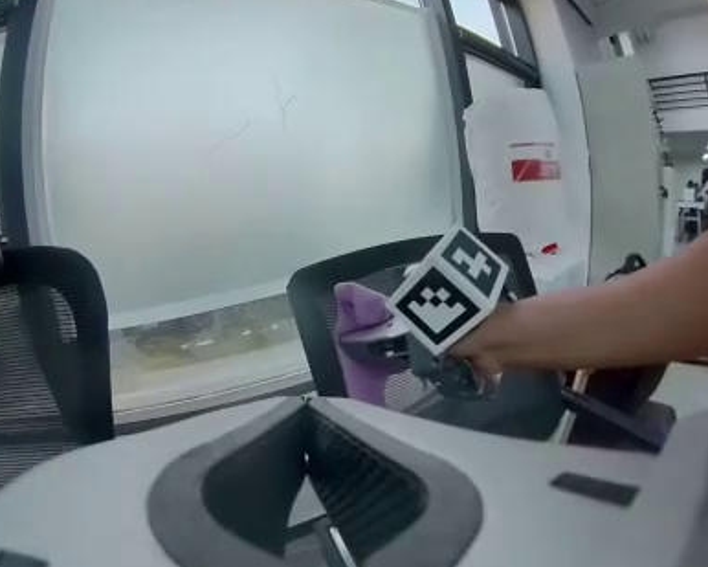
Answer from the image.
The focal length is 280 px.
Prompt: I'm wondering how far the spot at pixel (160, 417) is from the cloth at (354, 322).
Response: Best guess: 928 mm.

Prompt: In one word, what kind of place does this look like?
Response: Office

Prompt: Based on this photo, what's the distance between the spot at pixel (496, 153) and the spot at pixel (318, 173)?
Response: Best guess: 591 mm.

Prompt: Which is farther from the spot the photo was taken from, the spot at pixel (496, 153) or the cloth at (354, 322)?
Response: The farther one is the spot at pixel (496, 153).

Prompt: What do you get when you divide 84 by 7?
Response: Dividing 84 by 7 gives 12.

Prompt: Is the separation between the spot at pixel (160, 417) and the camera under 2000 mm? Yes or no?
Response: yes

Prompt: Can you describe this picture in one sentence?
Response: A person's arm reaches in with a gripper bearing black-and-white markers, holding a purple cloth near a black mesh office chair in front of a frosted window.

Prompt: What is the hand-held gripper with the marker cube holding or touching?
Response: A purple cloth

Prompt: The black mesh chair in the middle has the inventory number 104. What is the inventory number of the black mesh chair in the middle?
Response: Number 104

